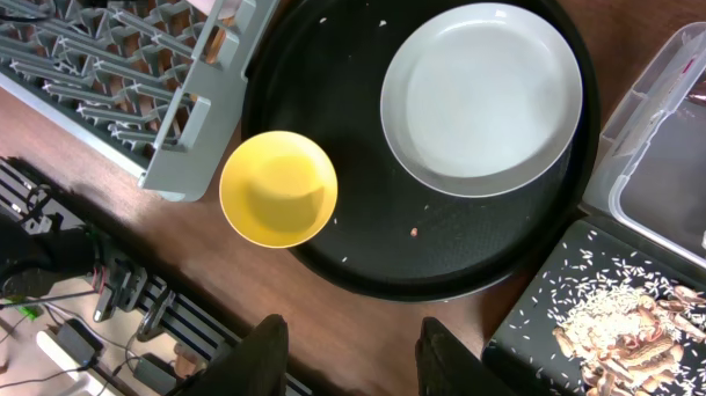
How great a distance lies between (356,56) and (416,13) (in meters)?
0.08

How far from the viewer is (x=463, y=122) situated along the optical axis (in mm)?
389

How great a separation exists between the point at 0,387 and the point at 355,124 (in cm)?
228.0

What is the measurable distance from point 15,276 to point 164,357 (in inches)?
50.28

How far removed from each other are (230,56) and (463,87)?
24.3cm

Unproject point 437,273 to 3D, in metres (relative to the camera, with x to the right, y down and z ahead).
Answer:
(0.091, 0.082, 0.406)

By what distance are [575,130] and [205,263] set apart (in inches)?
17.29

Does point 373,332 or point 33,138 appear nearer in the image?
point 373,332

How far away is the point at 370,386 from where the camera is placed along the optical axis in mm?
434

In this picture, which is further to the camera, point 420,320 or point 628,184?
point 420,320

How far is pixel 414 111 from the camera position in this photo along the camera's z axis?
0.40 meters

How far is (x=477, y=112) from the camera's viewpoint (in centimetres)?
38.5

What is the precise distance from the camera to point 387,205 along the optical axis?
41.5cm

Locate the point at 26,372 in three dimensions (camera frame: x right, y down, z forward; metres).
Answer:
(-1.474, 0.787, 1.668)

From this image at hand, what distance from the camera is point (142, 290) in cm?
46.9

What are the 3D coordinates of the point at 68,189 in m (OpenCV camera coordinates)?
(-0.403, -0.012, 0.525)

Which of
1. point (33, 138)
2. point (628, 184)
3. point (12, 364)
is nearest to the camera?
point (628, 184)

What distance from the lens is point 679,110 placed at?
1.129ft

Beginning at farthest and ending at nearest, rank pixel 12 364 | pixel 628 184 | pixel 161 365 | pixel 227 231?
pixel 12 364, pixel 161 365, pixel 227 231, pixel 628 184

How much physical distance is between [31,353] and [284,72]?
201.4 centimetres

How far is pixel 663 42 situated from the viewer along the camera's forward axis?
0.35 metres

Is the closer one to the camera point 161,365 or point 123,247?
point 123,247

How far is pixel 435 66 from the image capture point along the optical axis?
0.39 metres
